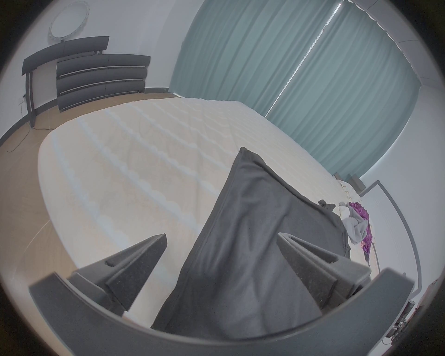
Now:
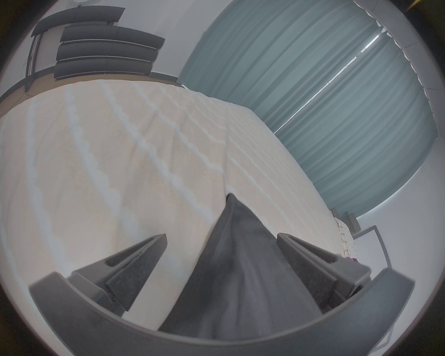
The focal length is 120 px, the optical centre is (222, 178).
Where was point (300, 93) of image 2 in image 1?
[280, 77]
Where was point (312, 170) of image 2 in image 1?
[306, 142]
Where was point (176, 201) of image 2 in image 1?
[215, 148]
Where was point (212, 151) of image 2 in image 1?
[223, 130]
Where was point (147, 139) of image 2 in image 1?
[192, 127]
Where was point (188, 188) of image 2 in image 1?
[218, 144]
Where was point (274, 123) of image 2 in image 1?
[263, 108]
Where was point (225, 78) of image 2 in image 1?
[211, 79]
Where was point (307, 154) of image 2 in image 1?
[297, 129]
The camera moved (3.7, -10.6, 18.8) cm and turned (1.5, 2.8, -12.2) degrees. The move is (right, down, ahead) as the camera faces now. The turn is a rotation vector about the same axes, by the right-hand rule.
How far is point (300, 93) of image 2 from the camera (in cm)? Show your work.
Match in image 1: (280, 77)
Lens distortion: too large to triangulate
Depth by eye ≈ 96.5 cm
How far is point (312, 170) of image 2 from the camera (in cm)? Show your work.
Match in image 1: (306, 142)
Lens distortion: too large to triangulate
Depth by eye ≈ 124.2 cm
